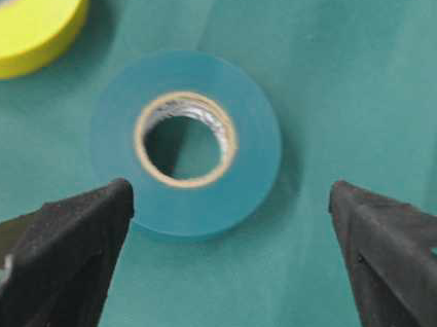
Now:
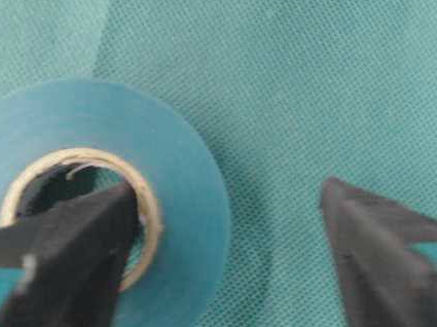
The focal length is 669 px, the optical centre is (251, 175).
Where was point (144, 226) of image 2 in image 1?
[224, 145]
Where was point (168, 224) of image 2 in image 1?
[239, 146]
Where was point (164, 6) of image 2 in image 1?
[239, 24]
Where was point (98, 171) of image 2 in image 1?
[188, 120]
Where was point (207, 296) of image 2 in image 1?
[262, 194]
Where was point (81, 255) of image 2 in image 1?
on the gripper
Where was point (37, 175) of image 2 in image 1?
[157, 106]
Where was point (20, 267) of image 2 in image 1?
on the gripper
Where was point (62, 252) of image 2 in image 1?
on the gripper
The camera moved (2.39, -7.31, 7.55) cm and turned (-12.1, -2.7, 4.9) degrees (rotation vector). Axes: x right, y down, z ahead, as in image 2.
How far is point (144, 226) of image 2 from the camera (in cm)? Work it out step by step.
In image 1: (224, 145)
Lens distortion: small
Corrected for the turn = (224, 145) rotated by (12.1, 2.7, -4.9) degrees = (247, 1)
Disparity in y = 1 − 226 = -225 px
Pixels from centre = 1 − 175 = -174 px
Depth = (focal length × move down − pixels from centre × move ahead) / disparity = (669 × (-7.31) − (-174) × 7.55) / (-225) = (-4890.39 − (-1313.7)) / (-225) = -3576.69 / (-225) = 15.9 cm
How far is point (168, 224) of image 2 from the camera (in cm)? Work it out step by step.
In image 1: (239, 146)
Lens distortion: small
Corrected for the turn = (239, 146) rotated by (12.1, 2.7, -4.9) degrees = (262, 1)
Disparity in y = 1 − 224 = -223 px
Pixels from centre = 1 − 175 = -174 px
Depth = (focal length × move down − pixels from centre × move ahead) / disparity = (669 × (-7.31) − (-174) × 7.55) / (-223) = (-4890.39 − (-1313.7)) / (-223) = -3576.69 / (-223) = 16.0 cm
